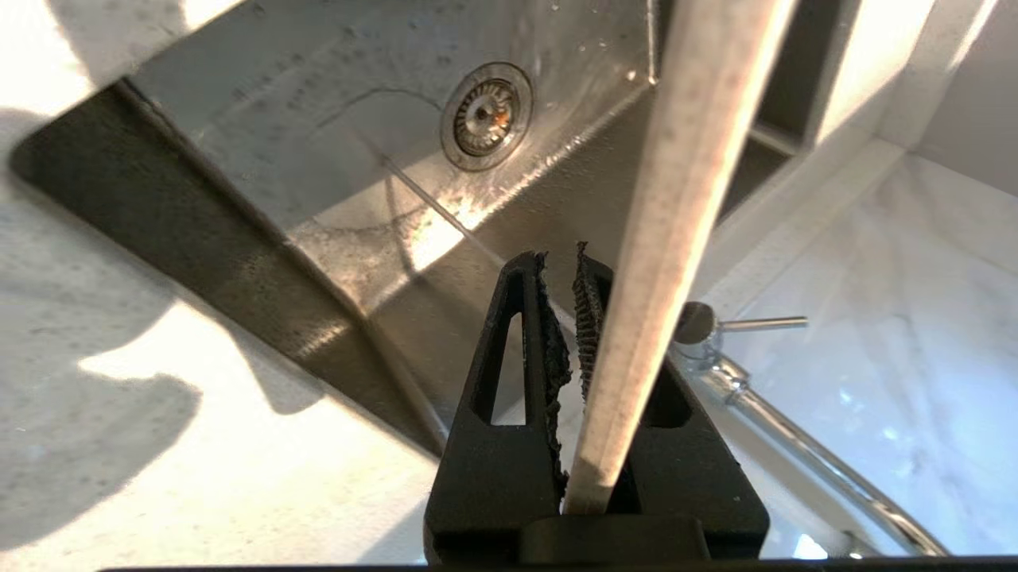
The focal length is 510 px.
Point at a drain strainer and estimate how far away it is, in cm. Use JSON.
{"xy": [486, 117], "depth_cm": 52.6}
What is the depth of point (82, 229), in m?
0.164
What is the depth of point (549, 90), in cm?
55.9
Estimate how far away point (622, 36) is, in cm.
57.7
